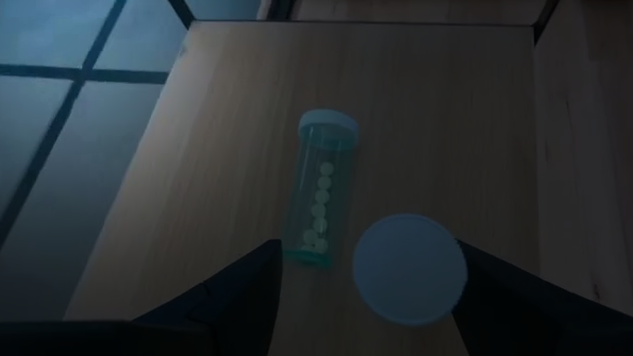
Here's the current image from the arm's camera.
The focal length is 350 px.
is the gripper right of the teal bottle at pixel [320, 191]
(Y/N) Y.
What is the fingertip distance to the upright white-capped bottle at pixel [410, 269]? I'd put it at 29mm.
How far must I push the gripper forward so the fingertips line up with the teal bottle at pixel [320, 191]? Around 42mm to go.
